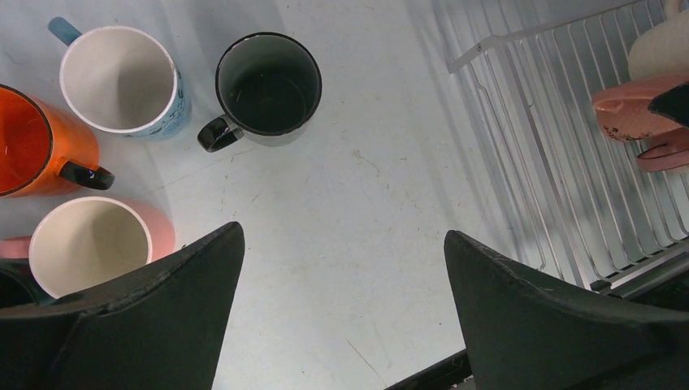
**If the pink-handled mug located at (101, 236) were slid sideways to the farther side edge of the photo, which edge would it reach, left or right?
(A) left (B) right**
(B)

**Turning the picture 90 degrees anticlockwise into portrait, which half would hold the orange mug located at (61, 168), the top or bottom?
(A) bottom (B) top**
(A)

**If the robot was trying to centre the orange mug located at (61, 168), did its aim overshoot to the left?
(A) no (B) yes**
(A)

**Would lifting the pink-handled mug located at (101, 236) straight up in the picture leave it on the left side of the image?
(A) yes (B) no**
(A)

